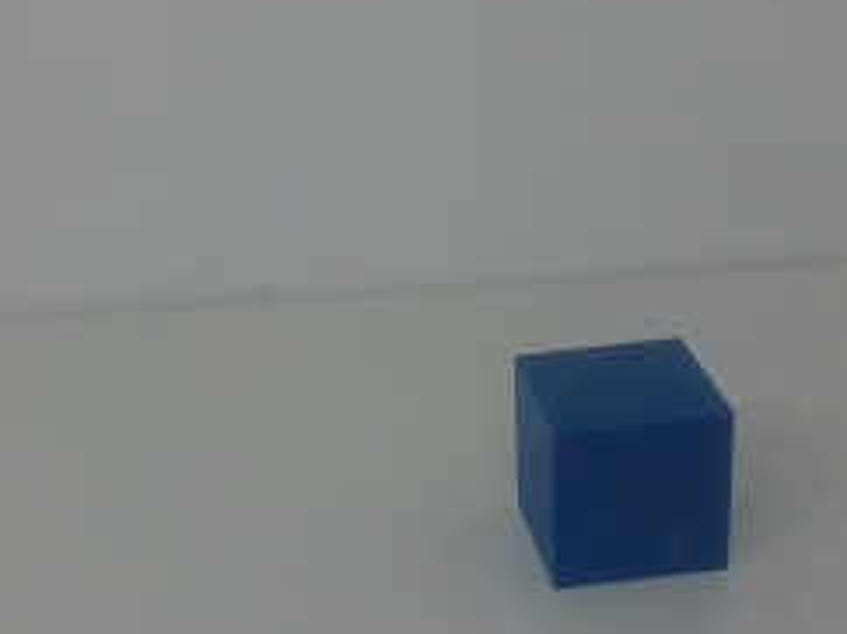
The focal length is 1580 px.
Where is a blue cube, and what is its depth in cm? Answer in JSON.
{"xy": [624, 411], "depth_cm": 42.6}
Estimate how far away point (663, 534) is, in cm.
43.9
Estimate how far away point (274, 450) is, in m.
0.540
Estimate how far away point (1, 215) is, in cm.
64.0
